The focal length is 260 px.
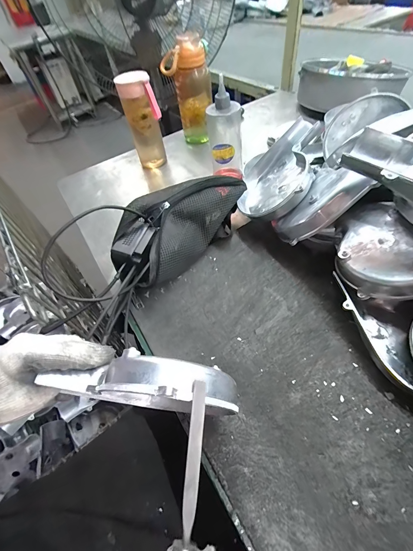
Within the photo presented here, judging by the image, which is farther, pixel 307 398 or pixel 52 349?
pixel 307 398

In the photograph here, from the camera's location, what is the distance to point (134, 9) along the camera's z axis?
3.103ft

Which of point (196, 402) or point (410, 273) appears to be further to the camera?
point (410, 273)

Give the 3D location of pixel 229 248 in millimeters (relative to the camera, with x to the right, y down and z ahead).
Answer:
(42, -48, 483)

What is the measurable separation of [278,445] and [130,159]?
723 mm

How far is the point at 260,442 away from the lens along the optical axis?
295mm

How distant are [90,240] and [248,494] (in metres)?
0.501

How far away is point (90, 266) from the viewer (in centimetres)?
146.0

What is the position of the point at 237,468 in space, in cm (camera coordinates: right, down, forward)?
(3.3, 20.7, 28.4)

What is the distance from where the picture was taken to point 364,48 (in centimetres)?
133.7

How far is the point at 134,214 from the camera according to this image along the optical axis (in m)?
0.425

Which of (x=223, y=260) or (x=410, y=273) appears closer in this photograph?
(x=410, y=273)

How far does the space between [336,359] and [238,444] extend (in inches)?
6.31

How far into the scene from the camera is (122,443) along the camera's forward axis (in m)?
0.398

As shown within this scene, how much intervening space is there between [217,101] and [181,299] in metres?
0.348

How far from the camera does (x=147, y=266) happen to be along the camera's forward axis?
1.281 ft

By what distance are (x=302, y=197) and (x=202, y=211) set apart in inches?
6.46

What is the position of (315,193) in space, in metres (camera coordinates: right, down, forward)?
(0.162, -0.121, 0.393)

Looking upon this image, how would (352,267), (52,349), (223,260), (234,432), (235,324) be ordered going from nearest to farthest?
(52,349), (234,432), (352,267), (235,324), (223,260)

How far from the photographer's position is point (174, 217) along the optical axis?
43.9 cm

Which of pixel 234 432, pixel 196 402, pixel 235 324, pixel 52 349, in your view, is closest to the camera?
pixel 196 402

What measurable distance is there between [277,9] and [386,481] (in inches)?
111.24

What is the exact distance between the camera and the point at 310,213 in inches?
14.90
